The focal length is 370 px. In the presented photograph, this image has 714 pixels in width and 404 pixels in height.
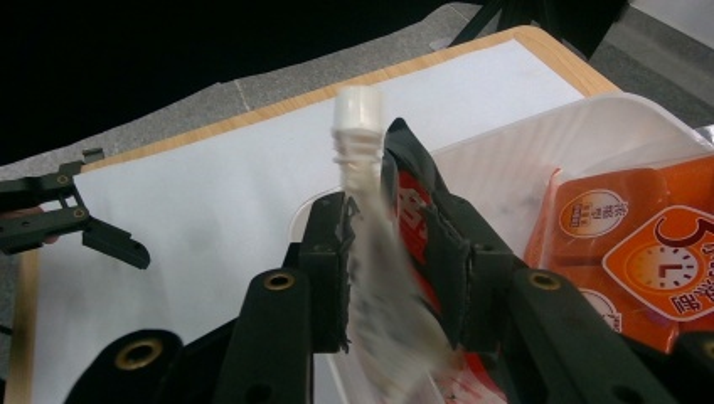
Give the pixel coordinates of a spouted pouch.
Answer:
[371,253]

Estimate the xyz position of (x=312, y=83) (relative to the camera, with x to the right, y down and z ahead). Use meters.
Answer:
(-0.164, -0.443, 1.371)

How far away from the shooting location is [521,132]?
223 mm

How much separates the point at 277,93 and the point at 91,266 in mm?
1165

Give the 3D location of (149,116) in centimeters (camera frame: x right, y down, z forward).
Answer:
(-73.9, -30.2, 129.8)

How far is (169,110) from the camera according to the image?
51.80 inches

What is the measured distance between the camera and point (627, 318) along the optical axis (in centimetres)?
16.9

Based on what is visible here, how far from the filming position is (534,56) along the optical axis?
15.54 inches

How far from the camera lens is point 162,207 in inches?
12.12

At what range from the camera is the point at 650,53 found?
4.489ft

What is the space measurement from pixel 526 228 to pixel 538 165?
0.050m

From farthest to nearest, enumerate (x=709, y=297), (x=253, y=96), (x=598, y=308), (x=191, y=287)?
(x=253, y=96)
(x=191, y=287)
(x=598, y=308)
(x=709, y=297)

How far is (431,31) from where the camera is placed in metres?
1.502

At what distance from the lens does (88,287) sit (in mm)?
273

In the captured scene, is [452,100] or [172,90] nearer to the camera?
[452,100]

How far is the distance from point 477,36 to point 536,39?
3.498 feet

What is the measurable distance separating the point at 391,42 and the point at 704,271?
1.471m

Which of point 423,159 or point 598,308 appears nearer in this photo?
point 423,159

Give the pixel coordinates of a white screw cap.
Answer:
(357, 115)
